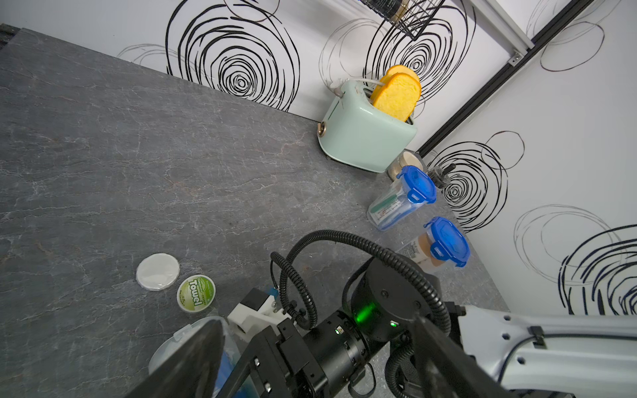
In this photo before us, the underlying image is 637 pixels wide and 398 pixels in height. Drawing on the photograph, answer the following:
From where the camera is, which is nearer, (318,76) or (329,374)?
(329,374)

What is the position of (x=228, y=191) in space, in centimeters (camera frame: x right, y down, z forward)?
(-16.2, -1.7, 41.1)

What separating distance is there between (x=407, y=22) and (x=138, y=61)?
64.2 centimetres

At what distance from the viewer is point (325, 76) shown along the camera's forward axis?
62.8cm

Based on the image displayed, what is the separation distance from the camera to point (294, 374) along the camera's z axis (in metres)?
0.183

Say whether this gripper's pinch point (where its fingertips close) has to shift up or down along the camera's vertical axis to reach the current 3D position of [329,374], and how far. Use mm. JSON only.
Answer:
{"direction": "down", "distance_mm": 94}

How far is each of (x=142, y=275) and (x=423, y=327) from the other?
0.322 metres

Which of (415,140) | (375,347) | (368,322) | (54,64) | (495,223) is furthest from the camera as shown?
(415,140)

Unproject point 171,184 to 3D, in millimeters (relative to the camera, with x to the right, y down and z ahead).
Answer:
(-240, -27, 368)

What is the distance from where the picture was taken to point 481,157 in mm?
784

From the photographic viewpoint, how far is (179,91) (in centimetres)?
48.9

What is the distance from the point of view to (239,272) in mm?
344

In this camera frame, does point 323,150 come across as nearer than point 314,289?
No

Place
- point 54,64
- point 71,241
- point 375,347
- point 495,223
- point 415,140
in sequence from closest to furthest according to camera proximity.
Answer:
1. point 375,347
2. point 71,241
3. point 54,64
4. point 495,223
5. point 415,140

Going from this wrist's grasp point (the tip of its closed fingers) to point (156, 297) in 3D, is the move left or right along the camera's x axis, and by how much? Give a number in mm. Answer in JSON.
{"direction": "left", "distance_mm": 201}

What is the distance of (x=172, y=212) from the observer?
1.134 feet

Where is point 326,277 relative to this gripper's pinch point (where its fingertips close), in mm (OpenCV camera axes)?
(20, 81, 318)

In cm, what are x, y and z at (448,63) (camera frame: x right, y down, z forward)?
(40.5, -39.6, 68.0)

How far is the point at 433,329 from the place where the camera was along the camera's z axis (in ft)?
0.269

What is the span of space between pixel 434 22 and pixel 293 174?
52.7 cm

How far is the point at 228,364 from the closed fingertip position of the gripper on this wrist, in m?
0.188

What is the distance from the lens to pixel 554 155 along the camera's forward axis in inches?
24.57

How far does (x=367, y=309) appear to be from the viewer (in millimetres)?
191

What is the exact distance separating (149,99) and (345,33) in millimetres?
466

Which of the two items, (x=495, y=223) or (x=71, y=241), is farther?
(x=495, y=223)

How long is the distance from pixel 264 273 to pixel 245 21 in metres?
0.504

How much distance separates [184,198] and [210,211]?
0.045m
